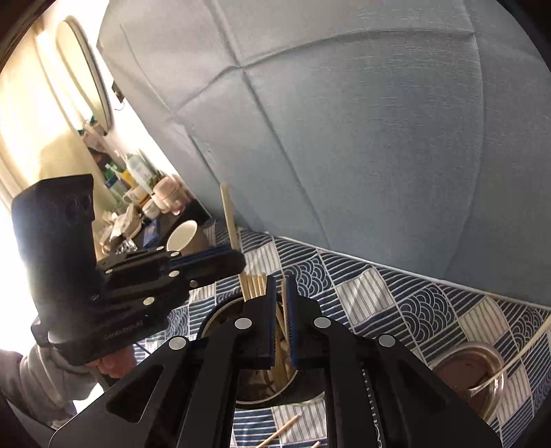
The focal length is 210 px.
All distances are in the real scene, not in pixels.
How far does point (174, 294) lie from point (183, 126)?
30.5 centimetres

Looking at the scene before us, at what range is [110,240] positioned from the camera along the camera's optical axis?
1.833ft

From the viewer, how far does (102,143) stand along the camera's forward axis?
729 mm

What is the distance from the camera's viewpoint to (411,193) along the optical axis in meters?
0.174

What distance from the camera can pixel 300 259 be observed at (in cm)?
38.1

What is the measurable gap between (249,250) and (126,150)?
545 millimetres

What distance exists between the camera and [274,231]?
430mm

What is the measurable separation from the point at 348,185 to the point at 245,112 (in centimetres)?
14.2

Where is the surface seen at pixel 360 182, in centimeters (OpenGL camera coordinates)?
(8.8, 4.9, -20.4)

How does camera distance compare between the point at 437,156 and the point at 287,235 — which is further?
the point at 287,235

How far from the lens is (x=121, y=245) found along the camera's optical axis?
536 millimetres

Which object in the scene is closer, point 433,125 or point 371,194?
point 433,125

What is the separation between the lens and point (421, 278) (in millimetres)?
257

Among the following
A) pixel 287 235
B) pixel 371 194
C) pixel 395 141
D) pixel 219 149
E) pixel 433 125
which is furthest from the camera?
pixel 287 235

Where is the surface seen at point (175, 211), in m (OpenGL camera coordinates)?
(-0.282, 0.048, -0.554)

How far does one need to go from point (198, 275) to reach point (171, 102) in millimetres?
294

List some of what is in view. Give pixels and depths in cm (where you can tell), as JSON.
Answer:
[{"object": "metal cup", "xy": [478, 372]}, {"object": "patterned cloth", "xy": [378, 286], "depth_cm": 28.6}]

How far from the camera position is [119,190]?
0.733 metres
